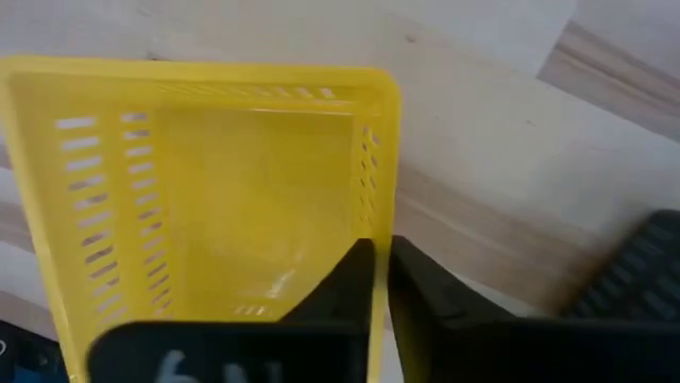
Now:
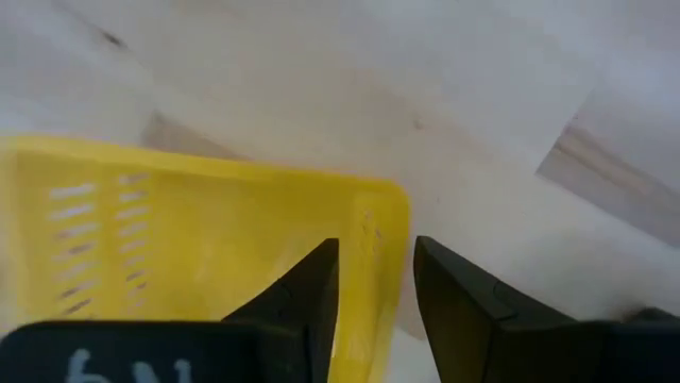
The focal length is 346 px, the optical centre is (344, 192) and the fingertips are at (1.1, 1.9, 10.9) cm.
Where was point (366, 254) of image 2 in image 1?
[366, 172]
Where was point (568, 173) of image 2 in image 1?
[570, 76]
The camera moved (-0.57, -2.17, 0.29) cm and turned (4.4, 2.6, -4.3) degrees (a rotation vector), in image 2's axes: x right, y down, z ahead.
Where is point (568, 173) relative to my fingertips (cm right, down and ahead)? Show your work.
In image 1: (570, 76)
Lens distortion: small
Without the rotation = (570, 76) rotated by (-4.4, -2.6, 4.3) degrees = (551, 123)
Shift in y = 123 - 173 = -50 px
Pixels from centre = 123 - 192 = -69 px
Depth = (focal length * move down - pixels from centre * move ahead) / shift = (346 * (-2.17) - (-69) * 0.29) / (-50) = (-750.82 - (-20.01)) / (-50) = -730.81 / (-50) = 14.6 cm
Right of the camera = (x - centre x) * depth / focal length = (568 - 344) * 14.6 / 346 = 9.5 cm
Down from the camera = (y - centre y) * depth / focal length = (173 - 192) * 14.6 / 346 = -0.8 cm
Offset = (right, down, depth) - fingertips = (9.5, -0.8, 14.6) - (1.1, 1.9, 10.9) = (8.4, -2.7, 3.7) cm
Between the fingers? no
